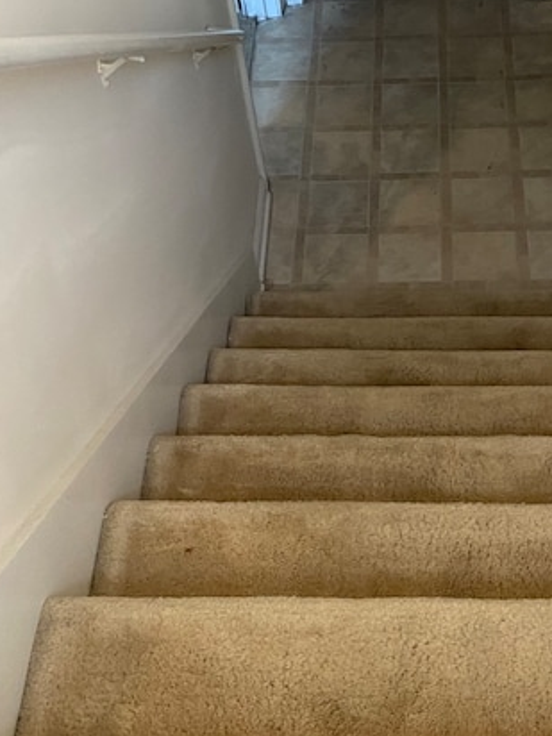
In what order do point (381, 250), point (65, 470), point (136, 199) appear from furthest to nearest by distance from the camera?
point (381, 250), point (136, 199), point (65, 470)

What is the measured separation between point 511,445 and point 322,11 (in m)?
2.66

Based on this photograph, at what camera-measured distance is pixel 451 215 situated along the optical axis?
10.9 feet

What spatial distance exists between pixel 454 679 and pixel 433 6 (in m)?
3.21

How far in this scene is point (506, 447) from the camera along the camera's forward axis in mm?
1747

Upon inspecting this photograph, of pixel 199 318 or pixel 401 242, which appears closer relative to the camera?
pixel 199 318

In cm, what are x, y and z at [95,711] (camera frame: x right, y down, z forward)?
(-22, 42, 128)

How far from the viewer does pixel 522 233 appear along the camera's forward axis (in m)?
3.25

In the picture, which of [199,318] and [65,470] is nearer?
[65,470]

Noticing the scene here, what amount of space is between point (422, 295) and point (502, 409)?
97cm

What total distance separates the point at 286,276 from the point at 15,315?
2.01m

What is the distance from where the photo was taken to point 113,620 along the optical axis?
1346mm

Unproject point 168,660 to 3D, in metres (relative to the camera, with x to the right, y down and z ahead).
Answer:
(-0.13, 0.36, 1.29)

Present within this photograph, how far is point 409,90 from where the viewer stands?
11.9ft

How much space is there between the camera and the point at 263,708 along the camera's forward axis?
4.05 feet

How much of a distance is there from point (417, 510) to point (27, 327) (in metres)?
0.62

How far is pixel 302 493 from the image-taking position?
1761 mm

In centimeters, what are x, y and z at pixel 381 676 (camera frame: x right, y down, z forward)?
(13, 37, 123)

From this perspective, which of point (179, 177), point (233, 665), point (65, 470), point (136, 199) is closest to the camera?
point (233, 665)

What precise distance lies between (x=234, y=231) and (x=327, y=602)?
5.76ft

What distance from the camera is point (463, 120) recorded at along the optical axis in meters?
3.53

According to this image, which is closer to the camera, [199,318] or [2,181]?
[2,181]

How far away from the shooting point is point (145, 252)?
1974mm
